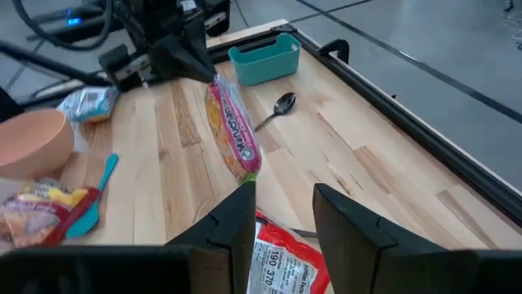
Question: Which way across the photo must the red-and-white packet at x=289, y=272 be dragged so that it reaches the ramen packet at x=41, y=211? Answer right or left. Answer in JSON.
Answer: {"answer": "left"}

Question: Would you say the ramen packet at x=41, y=211 is farther from the viewer than the red-and-white packet at x=289, y=272, or closer to the viewer? Answer in JSON.
Answer: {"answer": "farther"}

Question: Approaching the red-and-white packet at x=289, y=272: gripper down or up in the image? Answer in JSON.
Answer: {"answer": "down"}

